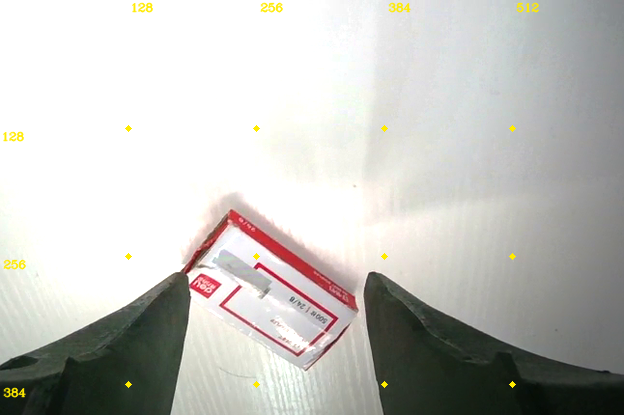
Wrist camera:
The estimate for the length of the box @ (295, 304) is 6.9 cm.
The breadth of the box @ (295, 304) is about 4.0 cm.
